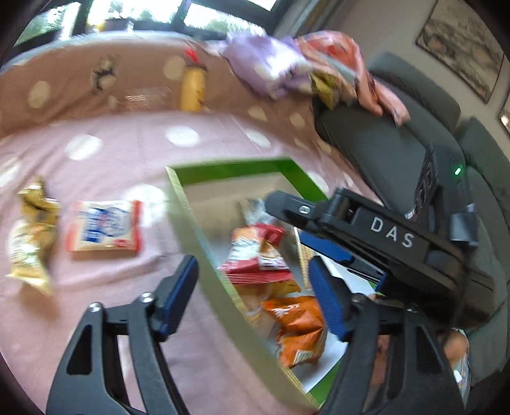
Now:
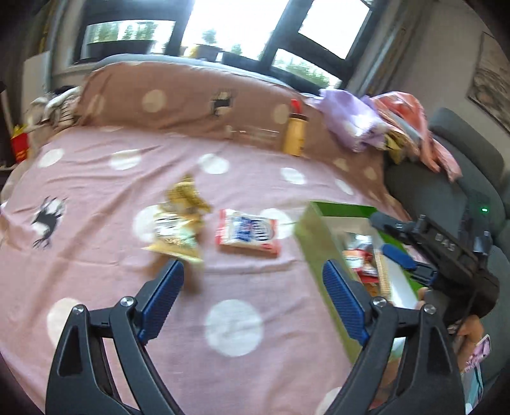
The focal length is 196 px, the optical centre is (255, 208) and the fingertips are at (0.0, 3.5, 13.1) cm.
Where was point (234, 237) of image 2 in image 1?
[82, 238]
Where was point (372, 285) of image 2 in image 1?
[282, 282]
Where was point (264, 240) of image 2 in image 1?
[117, 235]
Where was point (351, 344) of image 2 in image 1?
[258, 363]
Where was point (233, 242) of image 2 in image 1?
[81, 246]
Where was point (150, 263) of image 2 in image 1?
[19, 290]
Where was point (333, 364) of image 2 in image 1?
[238, 395]
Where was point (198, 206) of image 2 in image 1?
[43, 209]
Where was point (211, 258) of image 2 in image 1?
[63, 272]
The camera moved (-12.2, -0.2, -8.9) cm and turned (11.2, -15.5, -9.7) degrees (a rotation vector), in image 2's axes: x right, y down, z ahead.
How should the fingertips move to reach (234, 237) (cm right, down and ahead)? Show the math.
Match in image 1: (82, 238)
Lens distortion: too large to triangulate
Depth: about 28.5 cm
Right of the camera = (x - centre x) * depth / focal length = (234 - 255) * 28.5 / 196 = -3.1 cm
Down from the camera = (y - centre y) * depth / focal length = (237 - 208) * 28.5 / 196 = 4.2 cm
From the fingertips = (right, down, depth) - fingertips = (-3.1, 4.2, 28.5) - (0.0, 3.5, 13.1) = (-3.1, 0.7, 15.4) cm
Between the fingers? no
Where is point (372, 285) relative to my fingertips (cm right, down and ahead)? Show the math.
Match in image 1: (282, 282)
Lens distortion: too large to triangulate
Depth: about 24.6 cm
Right of the camera: about 18.0 cm
Down from the camera: about 11.8 cm
From the fingertips = (right, down, depth) - fingertips = (18.0, 11.8, 24.6) - (0.0, 3.5, 13.1) = (18.0, 8.3, 11.5) cm
Between the fingers? no
